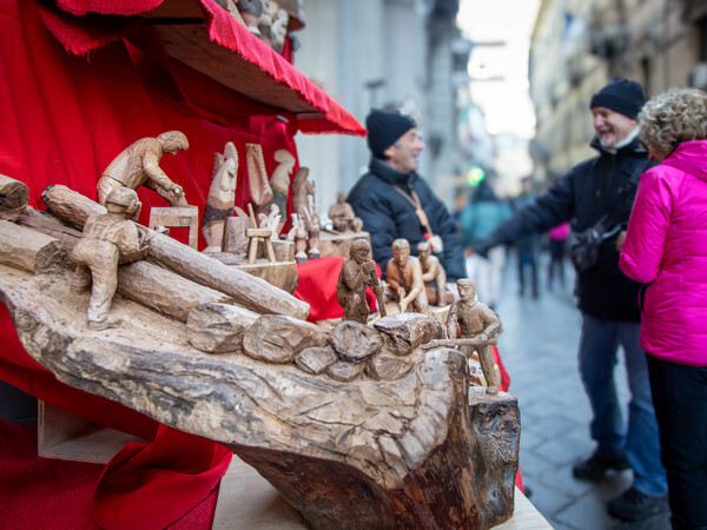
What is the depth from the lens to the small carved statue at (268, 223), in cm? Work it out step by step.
Edge pixels: (272, 203), (272, 240)
Actual span across the view: about 18.3 cm
Span in the image = 240 - 203 = 37 px
Focal length: about 500 px
Depth = focal length * actual span / span in the image = 500 * 18.3 / 37 = 247.3 cm
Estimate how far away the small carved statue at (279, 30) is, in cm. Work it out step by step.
Edge pixels: (282, 8), (276, 51)
Actual span across the view: about 27.4 cm
Span in the image = sqrt((282 - 276)^2 + (51 - 8)^2) = 43 px
Depth = focal length * actual span / span in the image = 500 * 27.4 / 43 = 318.6 cm
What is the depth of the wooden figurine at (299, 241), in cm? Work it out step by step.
Edge pixels: (297, 214), (297, 263)
Actual span across the view: about 25.7 cm
Span in the image = 263 - 214 = 49 px
Depth = focal length * actual span / span in the image = 500 * 25.7 / 49 = 262.2 cm
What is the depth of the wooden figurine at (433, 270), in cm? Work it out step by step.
Edge pixels: (420, 242), (443, 306)
Actual span across the view: about 37.8 cm
Span in the image = sqrt((443 - 420)^2 + (306 - 242)^2) = 68 px
Depth = focal length * actual span / span in the image = 500 * 37.8 / 68 = 277.9 cm
